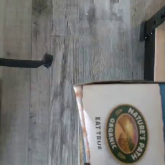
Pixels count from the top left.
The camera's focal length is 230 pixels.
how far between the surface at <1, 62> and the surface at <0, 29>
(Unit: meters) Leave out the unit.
0.079
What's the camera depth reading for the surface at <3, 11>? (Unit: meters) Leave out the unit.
0.571
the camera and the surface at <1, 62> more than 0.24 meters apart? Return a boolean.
true
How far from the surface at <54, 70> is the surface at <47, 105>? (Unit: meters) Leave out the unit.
0.087
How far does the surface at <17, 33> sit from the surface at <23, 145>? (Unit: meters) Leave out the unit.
0.270
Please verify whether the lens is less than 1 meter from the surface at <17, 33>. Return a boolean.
true
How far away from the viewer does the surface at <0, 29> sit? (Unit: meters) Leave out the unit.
0.567
